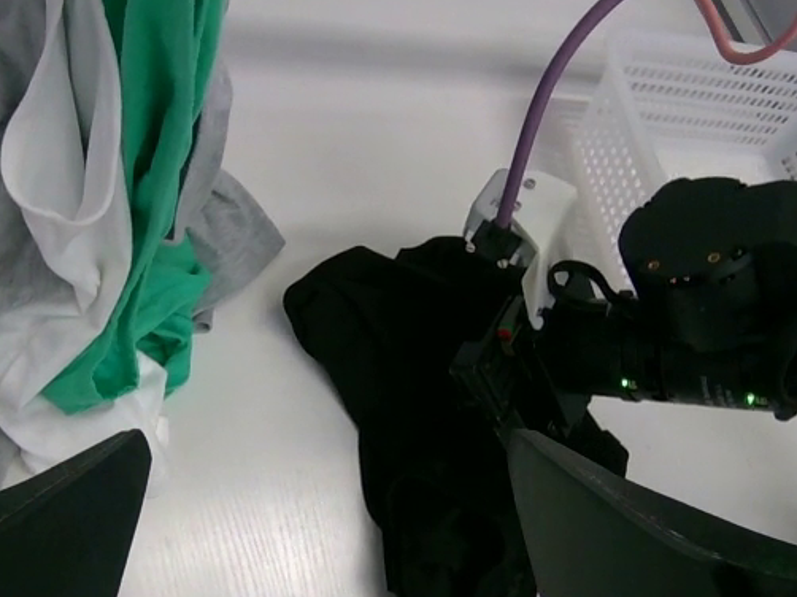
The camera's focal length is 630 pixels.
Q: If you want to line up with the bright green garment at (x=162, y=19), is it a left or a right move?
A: left
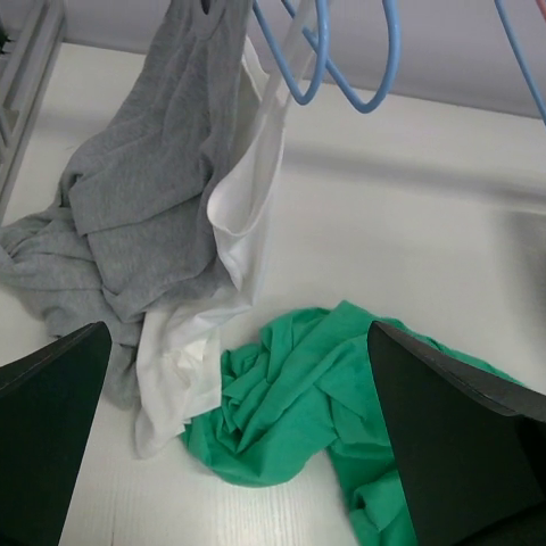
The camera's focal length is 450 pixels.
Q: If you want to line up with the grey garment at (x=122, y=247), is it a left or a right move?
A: left
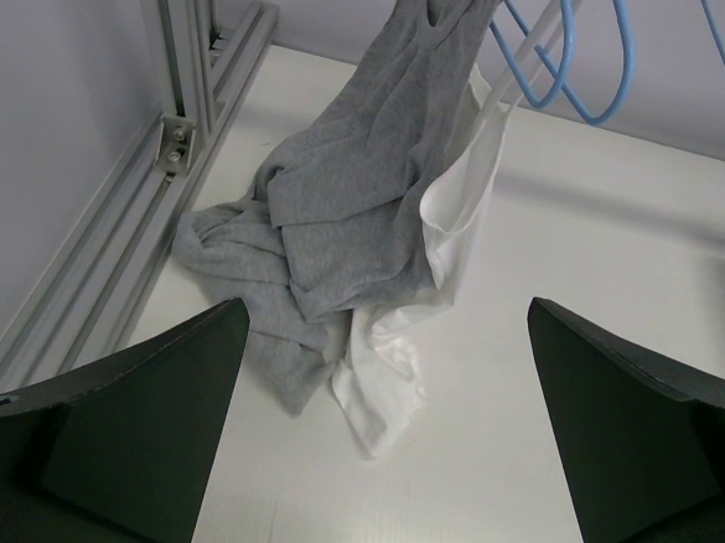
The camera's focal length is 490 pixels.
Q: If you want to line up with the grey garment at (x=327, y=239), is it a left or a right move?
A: left
